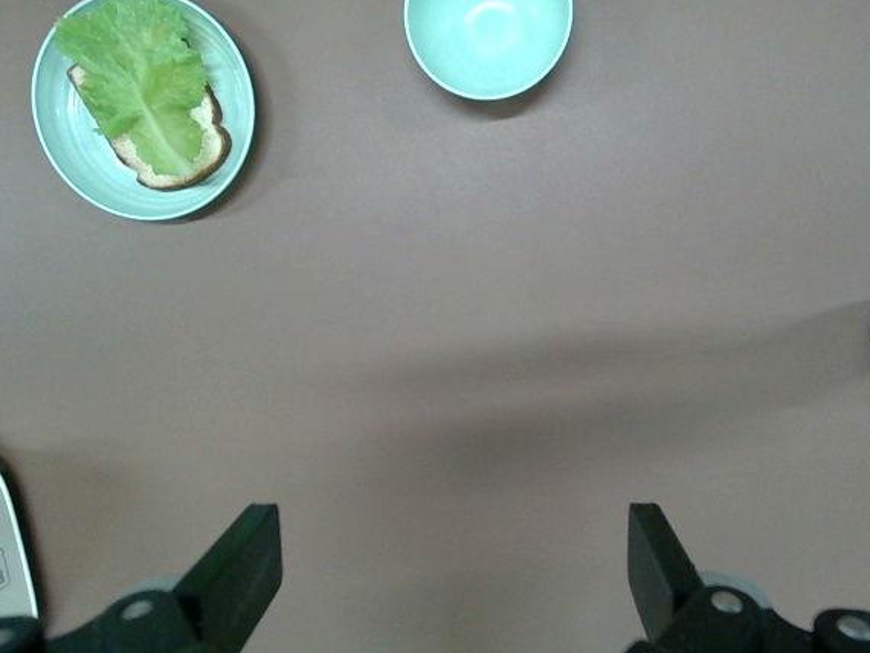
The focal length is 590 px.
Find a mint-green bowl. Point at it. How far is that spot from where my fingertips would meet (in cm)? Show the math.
Where the fingertips would meet: pixel (456, 517), depth ≈ 16.4 cm
Mint-green bowl: pixel (490, 0), depth ≈ 50.2 cm
Forward = object depth - fingertip depth = 50.2 - 16.4 = 33.8 cm
Right of the fingertips ≈ 0.8 cm
Down from the fingertips ≈ -31.2 cm
Distance = √(forward² + right² + down²) = √(33.8² + 0.8² + (-31.2)²) = 46.0 cm
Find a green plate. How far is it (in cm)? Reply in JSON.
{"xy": [83, 157], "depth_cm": 53.4}
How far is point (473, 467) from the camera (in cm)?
56.8
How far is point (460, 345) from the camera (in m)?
0.554
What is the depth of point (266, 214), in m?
0.545
